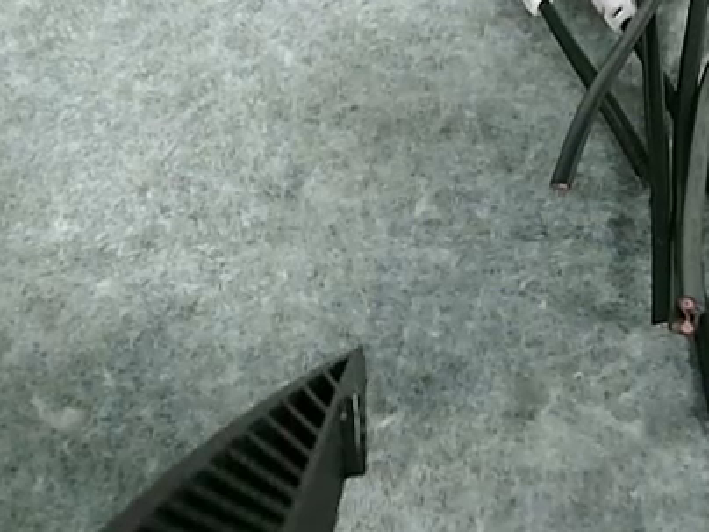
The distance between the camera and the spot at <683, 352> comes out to nineteen centimetres.
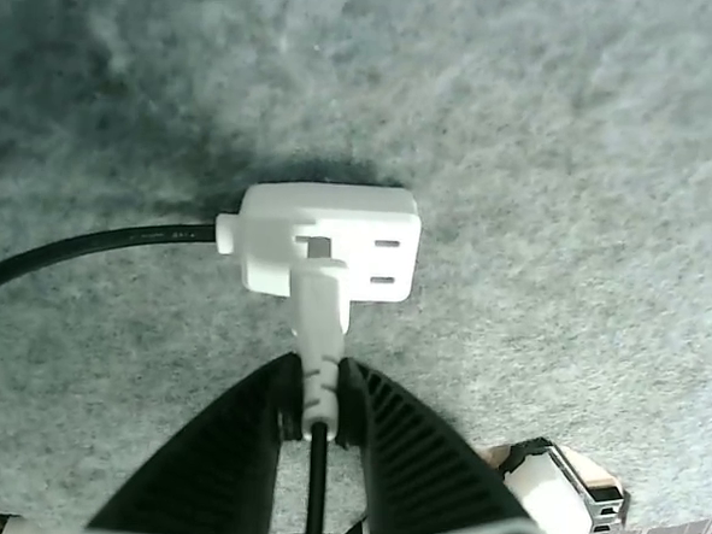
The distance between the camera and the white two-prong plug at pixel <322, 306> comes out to thirteen centimetres.
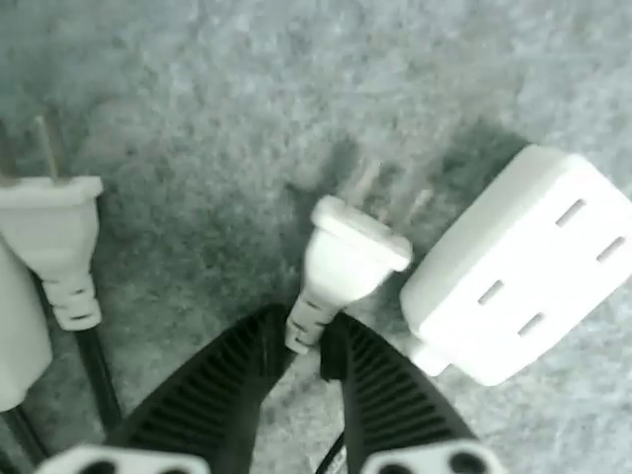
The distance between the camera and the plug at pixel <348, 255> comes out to twelve centimetres.
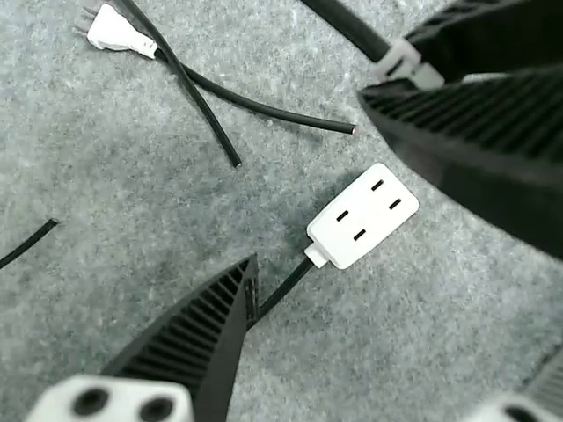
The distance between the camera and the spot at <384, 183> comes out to eighteen centimetres.
